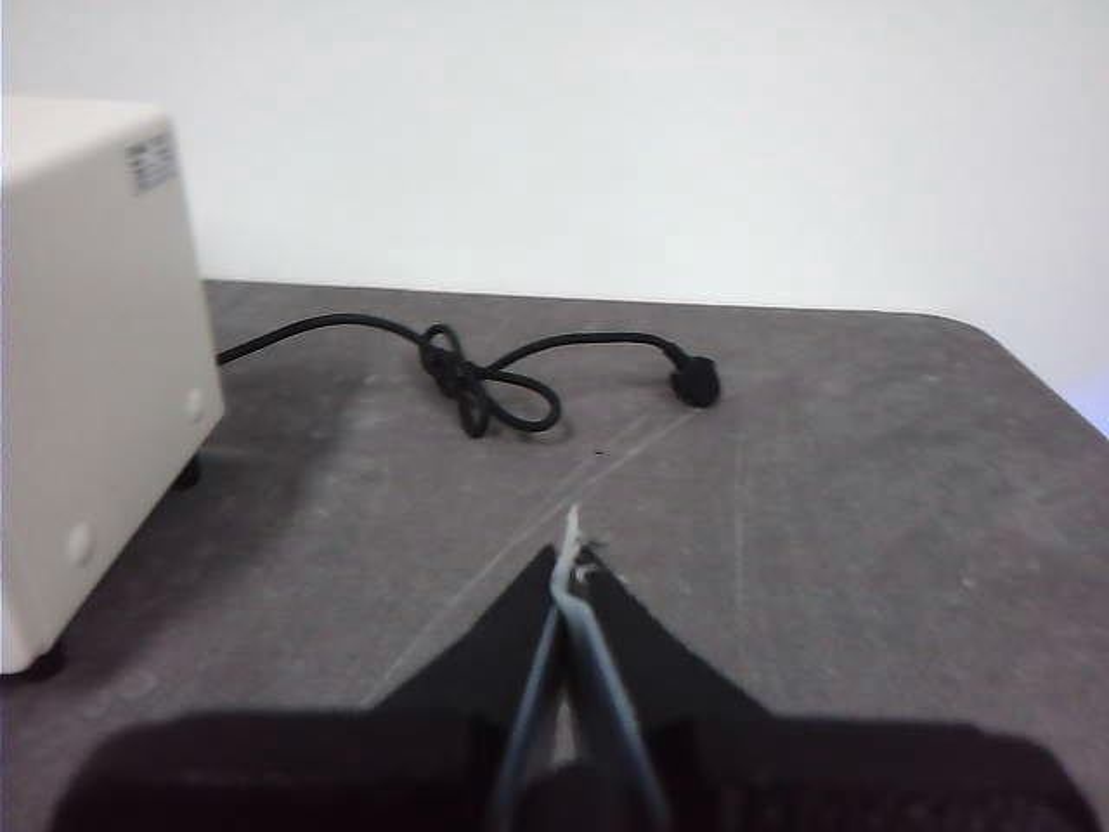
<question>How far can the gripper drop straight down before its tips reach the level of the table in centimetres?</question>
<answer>18.0</answer>
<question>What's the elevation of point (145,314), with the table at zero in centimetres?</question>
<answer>12.1</answer>
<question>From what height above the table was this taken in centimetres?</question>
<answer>26.8</answer>
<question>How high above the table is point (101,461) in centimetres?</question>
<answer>7.7</answer>
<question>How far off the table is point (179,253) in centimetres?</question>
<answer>13.6</answer>
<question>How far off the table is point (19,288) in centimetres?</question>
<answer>16.3</answer>
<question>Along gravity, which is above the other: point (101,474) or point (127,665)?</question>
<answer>point (101,474)</answer>
